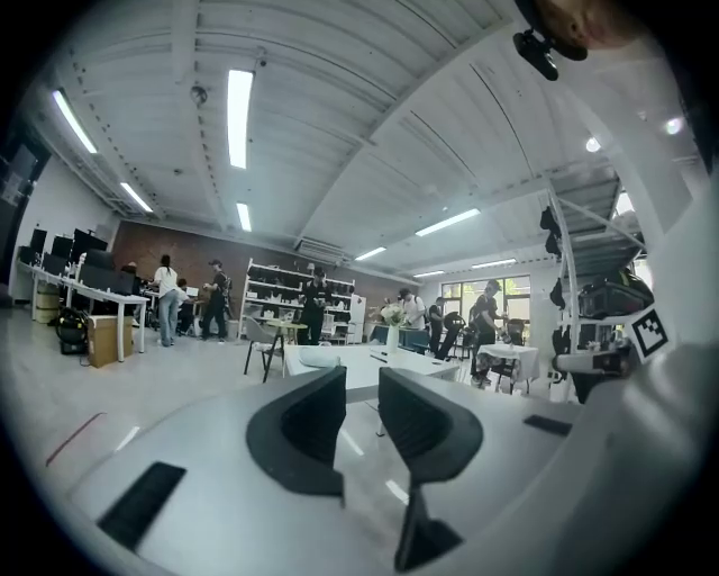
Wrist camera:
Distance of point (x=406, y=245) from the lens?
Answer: 442.8 centimetres.
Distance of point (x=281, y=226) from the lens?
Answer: 384.8 centimetres.
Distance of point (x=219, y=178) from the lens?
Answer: 206.9 centimetres.
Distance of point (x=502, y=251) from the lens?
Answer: 350.1 centimetres.
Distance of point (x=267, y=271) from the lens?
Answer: 400.6 centimetres.
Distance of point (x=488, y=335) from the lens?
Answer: 228.6 centimetres.
